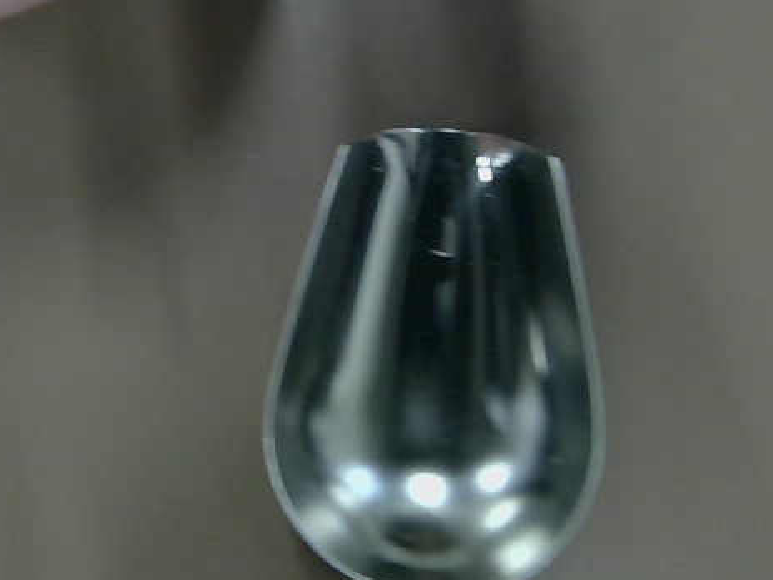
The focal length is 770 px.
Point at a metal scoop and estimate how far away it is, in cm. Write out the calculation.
Pixel: (433, 430)
Endpoints: (270, 390), (598, 390)
Size in the image = 598 - 270 = 328 px
Physical size ~ 10.6 cm
Depth = focal length * physical size / size in the image = 770 * 10.6 / 328 = 24.9 cm
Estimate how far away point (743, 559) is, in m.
0.26
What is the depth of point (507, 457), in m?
0.23
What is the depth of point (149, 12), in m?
0.28
